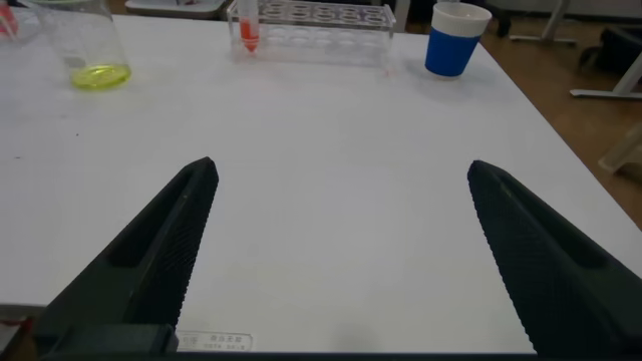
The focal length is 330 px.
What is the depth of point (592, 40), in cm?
278.4
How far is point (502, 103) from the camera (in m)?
0.455
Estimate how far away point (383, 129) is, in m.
0.393
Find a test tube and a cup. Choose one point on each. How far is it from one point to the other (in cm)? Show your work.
Test tube: pixel (248, 33), depth ≈ 48.0 cm
Cup: pixel (459, 19), depth ≈ 42.6 cm
Offset in the image plane ≈ 29.1 cm
Depth offset = 48.0 − 42.6 = 5.4 cm
Straight-line distance = √(offset in the image plane² + depth offset²) = √(29.1² + 5.4²) = 29.6 cm
